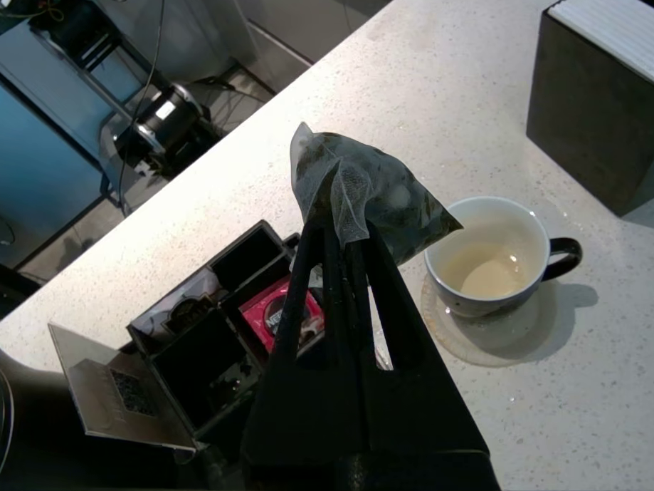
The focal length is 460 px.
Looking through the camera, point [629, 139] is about 381 mm away.
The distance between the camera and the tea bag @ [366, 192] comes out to 121 mm.
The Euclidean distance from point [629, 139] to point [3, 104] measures 1802 mm.
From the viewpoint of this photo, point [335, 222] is 116 mm away.
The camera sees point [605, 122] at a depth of 392 mm.
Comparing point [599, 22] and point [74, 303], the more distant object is point [74, 303].
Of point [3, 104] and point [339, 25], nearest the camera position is point [339, 25].
